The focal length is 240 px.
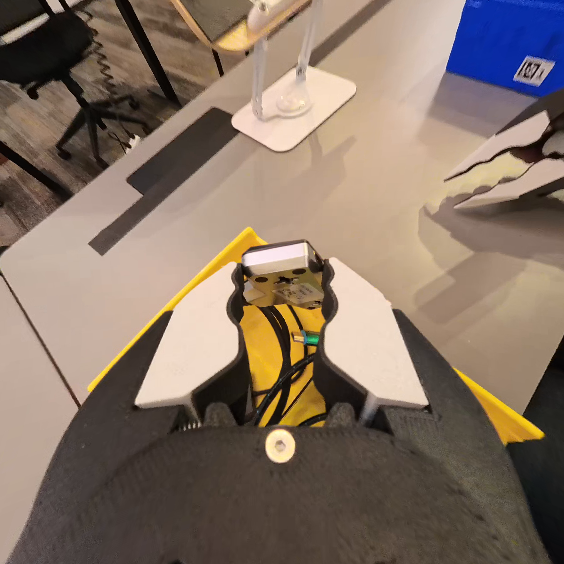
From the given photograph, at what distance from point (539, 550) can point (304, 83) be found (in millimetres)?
647

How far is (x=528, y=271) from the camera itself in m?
0.29

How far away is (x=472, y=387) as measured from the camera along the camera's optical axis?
16.9 centimetres

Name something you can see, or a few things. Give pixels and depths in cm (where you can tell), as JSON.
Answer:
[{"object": "switch", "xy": [279, 268], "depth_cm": 12.4}, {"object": "yellow bin", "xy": [195, 283]}, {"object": "green-shelled plug", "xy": [308, 338], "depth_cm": 20.7}]

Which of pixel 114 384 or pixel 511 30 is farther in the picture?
pixel 511 30

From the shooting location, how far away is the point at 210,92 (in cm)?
54.8

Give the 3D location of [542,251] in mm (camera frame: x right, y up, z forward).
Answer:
(329, 39, 298)

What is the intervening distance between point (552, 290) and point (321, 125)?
0.43 meters

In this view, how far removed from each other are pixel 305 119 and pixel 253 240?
343mm

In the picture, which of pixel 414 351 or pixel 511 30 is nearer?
pixel 414 351

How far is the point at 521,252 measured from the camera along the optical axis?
30.2 cm

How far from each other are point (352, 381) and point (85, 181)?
2.13m

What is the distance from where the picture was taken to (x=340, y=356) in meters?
0.07

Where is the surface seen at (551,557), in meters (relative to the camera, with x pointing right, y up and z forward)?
(0.268, -0.273, 0.235)

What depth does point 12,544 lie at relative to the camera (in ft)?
0.87

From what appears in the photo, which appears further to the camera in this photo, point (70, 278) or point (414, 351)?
point (70, 278)

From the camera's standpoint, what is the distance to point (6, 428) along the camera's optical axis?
317mm

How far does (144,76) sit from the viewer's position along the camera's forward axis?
6.684 ft
